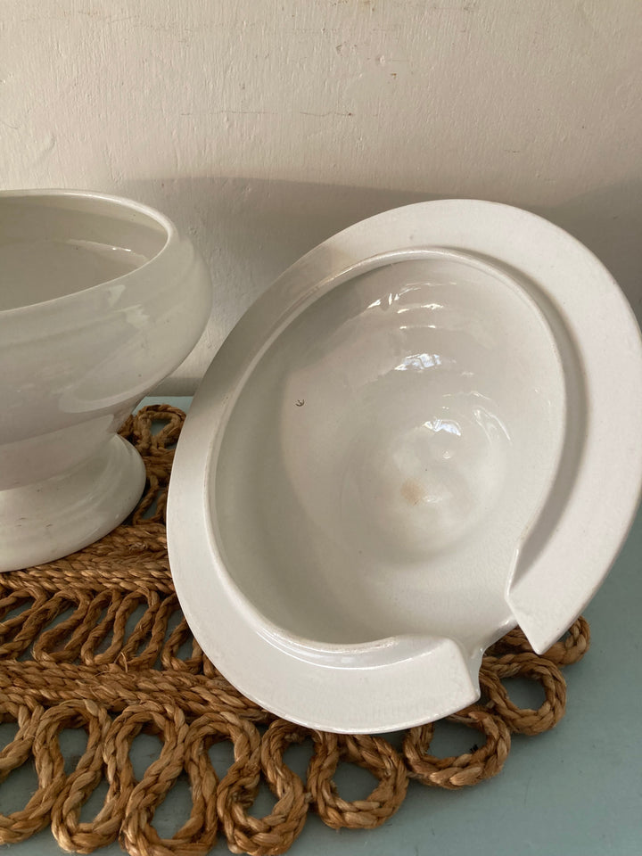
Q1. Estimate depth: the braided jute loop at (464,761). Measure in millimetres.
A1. Maybe 477 millimetres.

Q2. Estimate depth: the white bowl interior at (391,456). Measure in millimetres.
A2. Maybe 576 millimetres.

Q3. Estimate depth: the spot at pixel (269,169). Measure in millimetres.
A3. Maybe 629 millimetres.

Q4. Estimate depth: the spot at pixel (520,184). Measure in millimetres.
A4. Maybe 626 millimetres.

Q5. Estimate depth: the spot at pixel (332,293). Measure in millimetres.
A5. Maybe 580 millimetres.

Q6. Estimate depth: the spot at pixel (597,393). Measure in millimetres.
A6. Maybe 485 millimetres.

